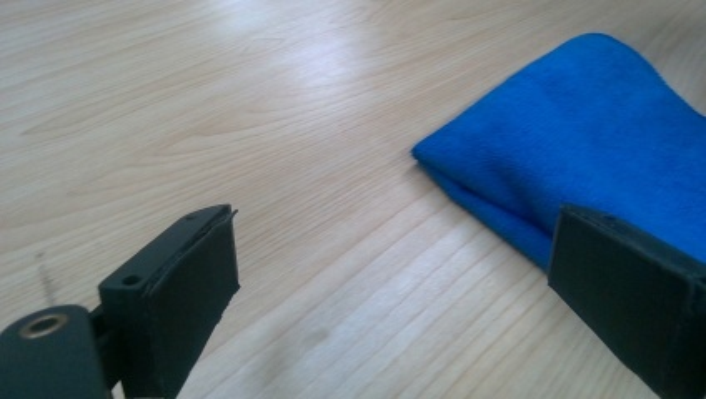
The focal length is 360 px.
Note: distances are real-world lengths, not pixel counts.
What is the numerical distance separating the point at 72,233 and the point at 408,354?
0.149 m

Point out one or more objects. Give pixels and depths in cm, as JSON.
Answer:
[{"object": "blue cloth", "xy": [583, 157], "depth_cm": 16.1}]

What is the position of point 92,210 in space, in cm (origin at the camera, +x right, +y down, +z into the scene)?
(-11.7, 0.5, 16.1)

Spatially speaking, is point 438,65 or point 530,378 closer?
point 530,378

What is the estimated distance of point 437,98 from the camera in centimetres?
21.3

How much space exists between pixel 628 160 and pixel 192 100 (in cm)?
23.1

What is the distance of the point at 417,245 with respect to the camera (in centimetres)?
15.7

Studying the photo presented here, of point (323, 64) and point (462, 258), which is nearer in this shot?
point (462, 258)

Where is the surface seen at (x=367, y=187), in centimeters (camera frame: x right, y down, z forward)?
(0.7, -0.6, 17.4)

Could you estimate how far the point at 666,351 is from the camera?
0.062 m

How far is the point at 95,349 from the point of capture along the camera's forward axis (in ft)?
0.169

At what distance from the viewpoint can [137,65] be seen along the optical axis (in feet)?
0.732

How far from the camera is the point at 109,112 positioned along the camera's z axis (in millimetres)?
198

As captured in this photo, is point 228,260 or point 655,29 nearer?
point 228,260

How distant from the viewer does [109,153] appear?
181 millimetres

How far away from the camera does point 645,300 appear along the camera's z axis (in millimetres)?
65

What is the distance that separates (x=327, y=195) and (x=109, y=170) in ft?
0.354

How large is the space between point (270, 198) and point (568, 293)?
12.4 cm
